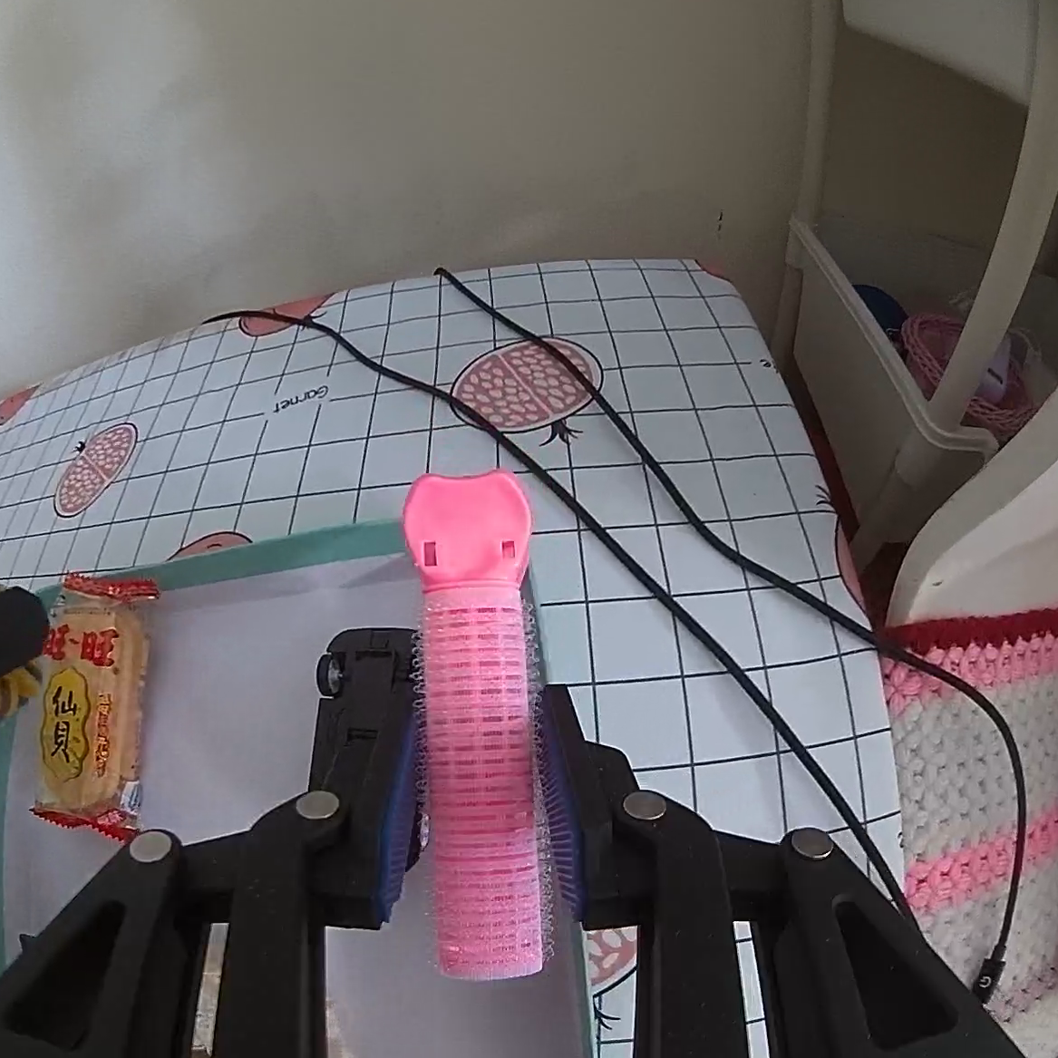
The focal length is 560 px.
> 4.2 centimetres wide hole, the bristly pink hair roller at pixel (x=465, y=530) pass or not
yes
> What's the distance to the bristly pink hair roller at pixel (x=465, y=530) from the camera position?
4.6 inches or so.
